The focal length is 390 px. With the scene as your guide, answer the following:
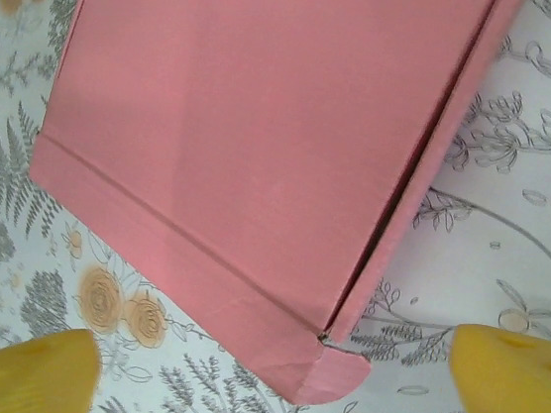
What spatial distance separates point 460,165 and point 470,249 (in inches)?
1.16

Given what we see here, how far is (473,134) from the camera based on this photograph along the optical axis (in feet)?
0.443

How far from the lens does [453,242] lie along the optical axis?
0.138 m

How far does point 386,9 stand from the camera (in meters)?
0.122

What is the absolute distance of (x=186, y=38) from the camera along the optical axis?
0.163 metres

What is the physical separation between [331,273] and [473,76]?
0.242 ft

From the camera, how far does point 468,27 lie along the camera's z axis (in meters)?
0.110

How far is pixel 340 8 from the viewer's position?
0.130 m

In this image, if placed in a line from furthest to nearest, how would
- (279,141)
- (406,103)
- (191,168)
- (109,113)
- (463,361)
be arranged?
(109,113) → (191,168) → (279,141) → (406,103) → (463,361)

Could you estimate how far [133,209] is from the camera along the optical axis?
17.7 centimetres

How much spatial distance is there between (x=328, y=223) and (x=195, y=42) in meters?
0.096

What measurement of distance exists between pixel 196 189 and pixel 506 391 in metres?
0.121

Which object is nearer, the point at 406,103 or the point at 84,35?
the point at 406,103

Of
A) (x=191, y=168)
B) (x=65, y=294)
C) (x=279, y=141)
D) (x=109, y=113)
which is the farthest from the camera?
(x=65, y=294)

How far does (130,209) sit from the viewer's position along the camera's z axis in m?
0.178

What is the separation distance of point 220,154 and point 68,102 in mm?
107

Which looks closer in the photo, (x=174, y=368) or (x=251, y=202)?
(x=251, y=202)

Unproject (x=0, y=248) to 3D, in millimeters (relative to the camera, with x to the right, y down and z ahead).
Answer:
(-211, 32, 292)

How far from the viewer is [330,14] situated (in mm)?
131

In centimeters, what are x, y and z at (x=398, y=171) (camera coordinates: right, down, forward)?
(3.8, -1.1, 11.9)

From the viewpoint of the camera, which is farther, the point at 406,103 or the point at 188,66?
the point at 188,66

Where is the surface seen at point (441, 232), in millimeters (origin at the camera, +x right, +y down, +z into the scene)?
(60, 9, 140)

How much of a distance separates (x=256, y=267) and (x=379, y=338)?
55mm
